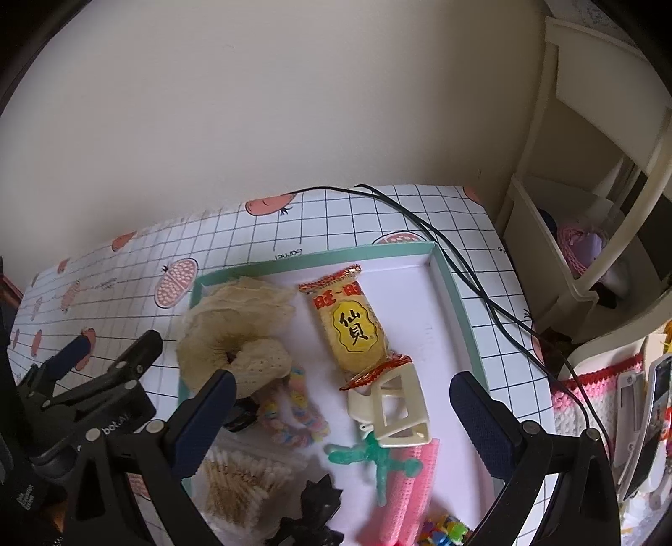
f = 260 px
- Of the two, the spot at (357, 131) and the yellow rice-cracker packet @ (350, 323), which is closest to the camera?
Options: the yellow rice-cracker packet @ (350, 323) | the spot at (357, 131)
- the yellow rice-cracker packet @ (350, 323)
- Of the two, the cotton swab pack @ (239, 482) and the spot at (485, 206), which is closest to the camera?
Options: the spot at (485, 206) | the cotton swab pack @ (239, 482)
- the cotton swab pack @ (239, 482)
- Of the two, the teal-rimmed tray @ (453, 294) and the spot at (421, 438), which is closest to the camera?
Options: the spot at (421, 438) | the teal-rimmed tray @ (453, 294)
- the spot at (421, 438)
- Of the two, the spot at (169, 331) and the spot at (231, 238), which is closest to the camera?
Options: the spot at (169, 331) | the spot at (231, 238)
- the spot at (169, 331)
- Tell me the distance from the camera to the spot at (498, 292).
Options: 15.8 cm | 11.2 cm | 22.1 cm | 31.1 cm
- 22.1 cm
